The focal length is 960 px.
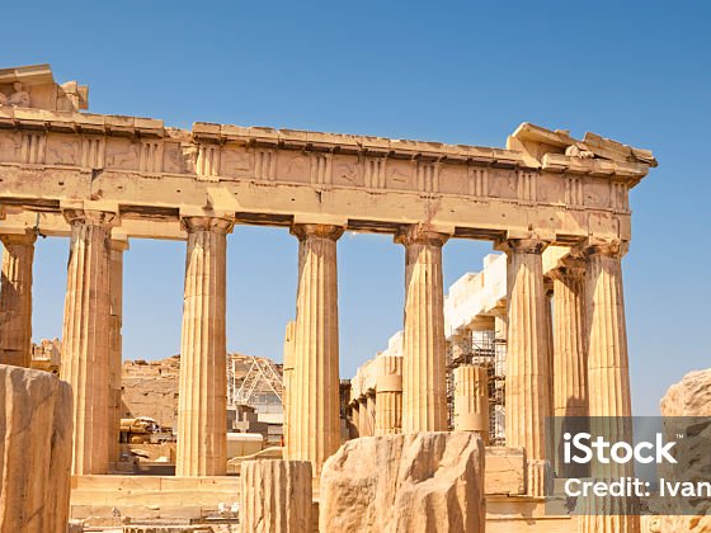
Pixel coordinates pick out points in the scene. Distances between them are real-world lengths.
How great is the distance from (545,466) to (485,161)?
7323 mm

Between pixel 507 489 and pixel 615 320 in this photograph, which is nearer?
pixel 507 489

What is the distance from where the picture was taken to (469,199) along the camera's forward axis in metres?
22.7

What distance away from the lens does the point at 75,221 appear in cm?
2114

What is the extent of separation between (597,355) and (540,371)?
154 cm

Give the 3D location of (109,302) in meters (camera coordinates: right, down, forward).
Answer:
(-5.68, 0.86, 22.61)

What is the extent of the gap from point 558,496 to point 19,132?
45.3 ft

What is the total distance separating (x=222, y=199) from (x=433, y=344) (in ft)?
18.9

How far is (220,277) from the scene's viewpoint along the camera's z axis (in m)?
21.4

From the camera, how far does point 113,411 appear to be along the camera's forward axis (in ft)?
77.2

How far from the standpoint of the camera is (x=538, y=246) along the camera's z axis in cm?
2287

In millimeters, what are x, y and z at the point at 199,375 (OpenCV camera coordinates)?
(-3332, 2346, 20755)

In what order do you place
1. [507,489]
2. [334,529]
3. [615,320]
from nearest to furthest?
1. [334,529]
2. [507,489]
3. [615,320]

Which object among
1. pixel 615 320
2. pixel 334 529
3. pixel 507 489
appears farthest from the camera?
pixel 615 320

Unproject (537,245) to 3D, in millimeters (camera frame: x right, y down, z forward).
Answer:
(4390, -503, 22861)

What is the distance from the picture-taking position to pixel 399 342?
36.7m

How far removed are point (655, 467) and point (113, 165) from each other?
61.2ft

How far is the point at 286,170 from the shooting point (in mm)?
22093

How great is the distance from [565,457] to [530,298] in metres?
3.98

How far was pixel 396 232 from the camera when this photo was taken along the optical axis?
22708mm

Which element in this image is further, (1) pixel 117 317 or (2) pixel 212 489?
(1) pixel 117 317

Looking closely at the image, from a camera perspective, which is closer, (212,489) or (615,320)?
(212,489)

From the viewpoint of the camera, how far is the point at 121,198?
21.3 m
